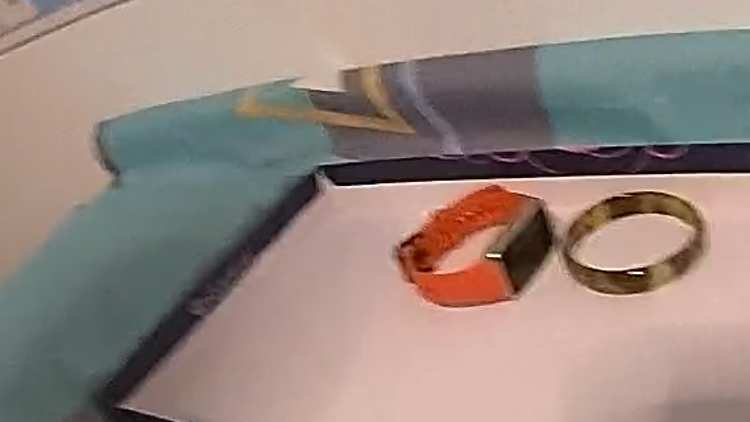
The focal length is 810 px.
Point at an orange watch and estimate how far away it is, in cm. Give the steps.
Pixel: (523, 238)
Opposite edges: (417, 288), (548, 211)
Size in the image = sqrt((548 - 417)**2 + (288 - 211)**2) = 152 px
Actual size ~ 6.5 cm
Depth = focal length * actual size / size in the image = 810 * 6.5 / 152 = 34.6 cm
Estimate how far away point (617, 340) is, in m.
0.286
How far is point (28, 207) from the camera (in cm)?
95.7
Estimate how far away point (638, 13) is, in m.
0.380
